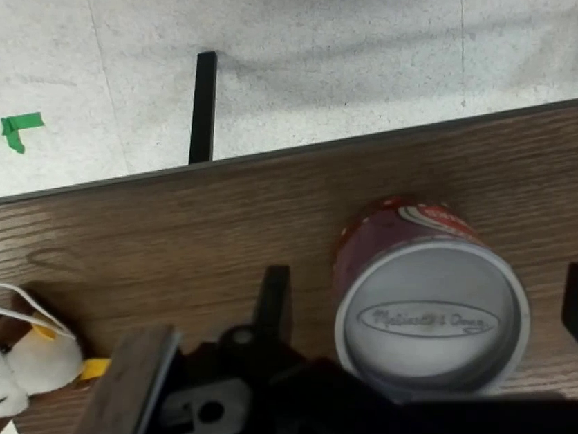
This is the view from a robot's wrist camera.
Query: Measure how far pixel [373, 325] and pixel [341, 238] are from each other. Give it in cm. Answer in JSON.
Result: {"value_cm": 6.4}
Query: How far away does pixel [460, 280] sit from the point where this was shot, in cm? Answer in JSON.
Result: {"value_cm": 15.0}
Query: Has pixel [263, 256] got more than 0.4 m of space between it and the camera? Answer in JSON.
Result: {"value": false}
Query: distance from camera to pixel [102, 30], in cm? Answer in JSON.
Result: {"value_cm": 97.6}
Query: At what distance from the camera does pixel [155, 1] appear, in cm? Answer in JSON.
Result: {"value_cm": 95.3}
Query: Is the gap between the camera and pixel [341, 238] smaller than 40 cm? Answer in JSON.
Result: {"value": true}
